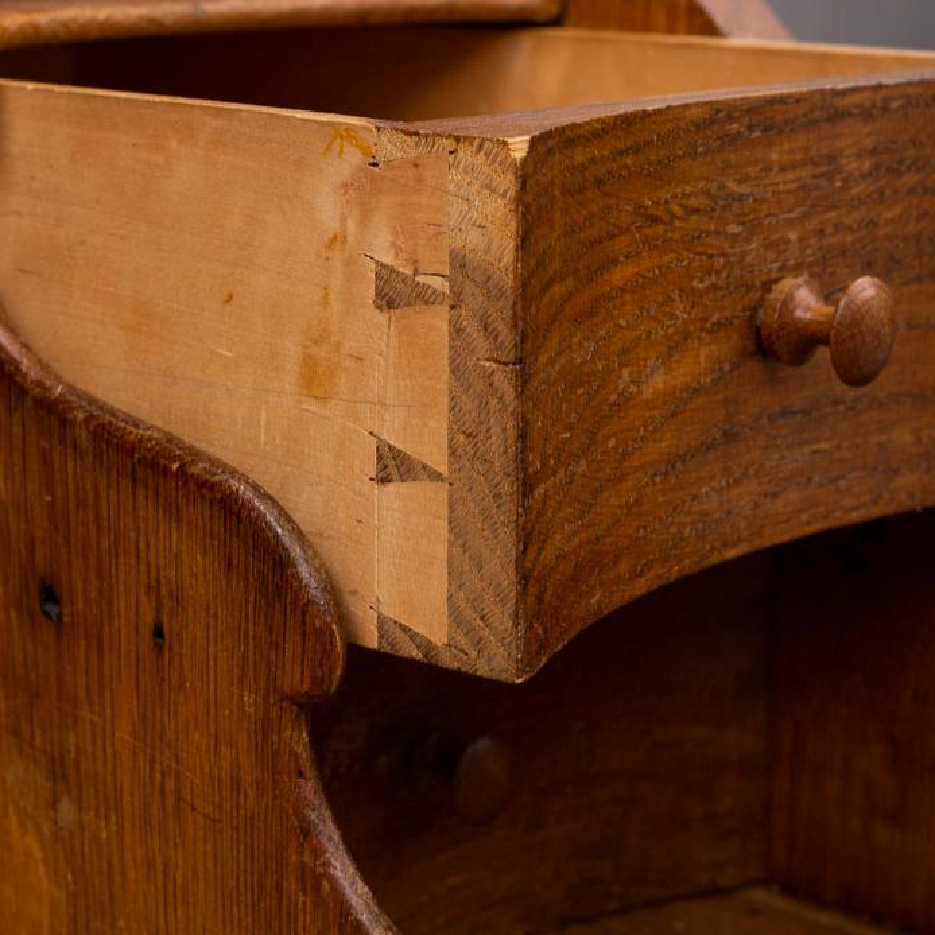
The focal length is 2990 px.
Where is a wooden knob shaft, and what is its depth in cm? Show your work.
Location: (831, 326)
Edge pixels: (760, 315), (895, 336)
Size in the image = √((895 − 760)² + (336 − 315)²) = 137 px
Real size ≈ 3.1 cm
Distance from the camera = focal length × real size ÷ size in the image = 2990 × 3.1 ÷ 137 = 67.7 cm
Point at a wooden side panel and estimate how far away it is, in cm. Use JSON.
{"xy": [282, 325], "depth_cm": 65.7}
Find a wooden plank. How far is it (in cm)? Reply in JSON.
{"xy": [244, 8], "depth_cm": 83.0}
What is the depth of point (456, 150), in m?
0.61
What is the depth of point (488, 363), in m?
0.62
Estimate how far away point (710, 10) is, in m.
0.89
